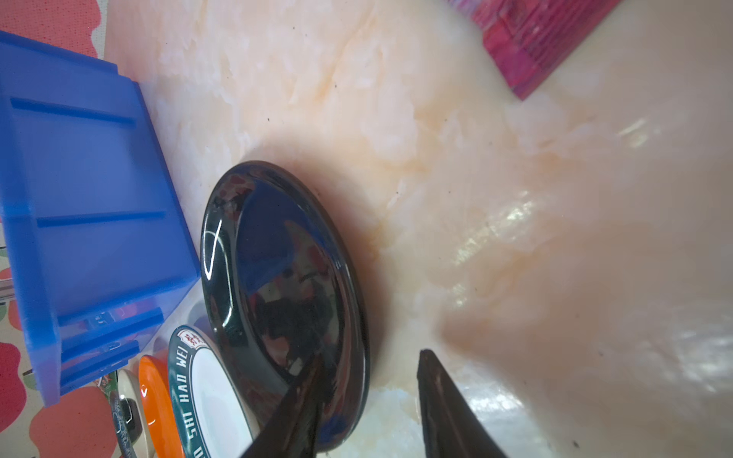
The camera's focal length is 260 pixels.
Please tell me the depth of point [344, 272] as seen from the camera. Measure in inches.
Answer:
Approx. 4.1 in
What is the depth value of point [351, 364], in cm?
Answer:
Approx. 11.0 cm
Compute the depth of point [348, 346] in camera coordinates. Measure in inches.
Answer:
Approx. 4.6 in
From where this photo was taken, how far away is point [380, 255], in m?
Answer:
Approx. 0.117 m
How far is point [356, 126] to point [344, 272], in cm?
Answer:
Approx. 6.1 cm
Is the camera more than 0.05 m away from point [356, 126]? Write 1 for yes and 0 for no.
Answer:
1
